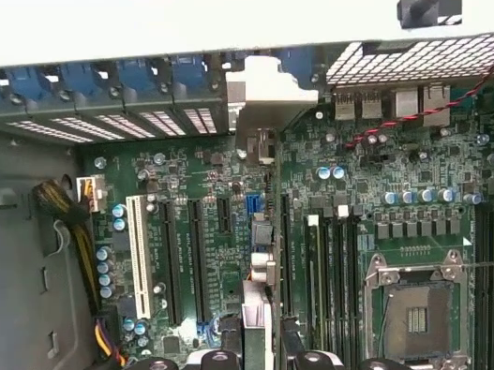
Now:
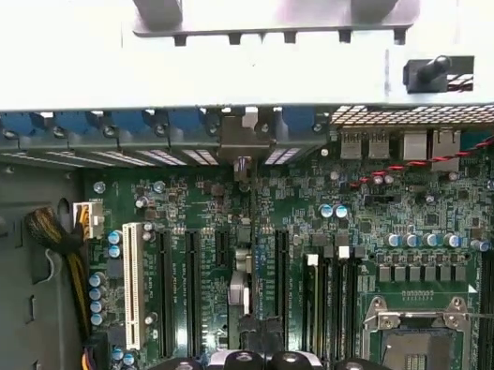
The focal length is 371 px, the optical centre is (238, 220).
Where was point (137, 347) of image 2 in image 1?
[147, 316]
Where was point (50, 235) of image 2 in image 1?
[58, 205]
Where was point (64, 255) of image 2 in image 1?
[70, 229]
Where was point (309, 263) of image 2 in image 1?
[310, 224]
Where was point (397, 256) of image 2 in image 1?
[394, 213]
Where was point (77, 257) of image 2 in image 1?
[83, 231]
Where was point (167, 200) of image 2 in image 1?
[167, 172]
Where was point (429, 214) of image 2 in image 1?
[423, 171]
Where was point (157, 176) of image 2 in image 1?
[156, 149]
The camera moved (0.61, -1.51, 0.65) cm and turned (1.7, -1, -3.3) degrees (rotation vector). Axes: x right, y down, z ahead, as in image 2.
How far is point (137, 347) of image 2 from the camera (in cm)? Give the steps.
In image 1: (147, 316)
Lens distortion: small
Without the rotation = (147, 316) rotated by (-1.7, 1, 3.3) degrees = (147, 322)
Shift in y = 322 - 347 = -25 px
Pixels from centre = 322 - 220 = 102 px
Depth = (focal length * move down - pixels from centre * move ahead) / shift = (371 * (-1.51) - 102 * 0.65) / (-25) = (-560.21 - 66.3) / (-25) = -626.51 / (-25) = 25.1 cm
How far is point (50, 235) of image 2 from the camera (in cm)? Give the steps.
In image 1: (58, 205)
Lens distortion: small
Without the rotation = (58, 205) rotated by (-1.7, 1, 3.3) degrees = (67, 206)
Shift in y = 206 - 235 = -29 px
Pixels from centre = 206 - 220 = -14 px
Depth = (focal length * move down - pixels from centre * move ahead) / shift = (371 * (-1.51) - (-14) * 0.65) / (-29) = (-560.21 - (-9.1)) / (-29) = -551.11 / (-29) = 19.0 cm
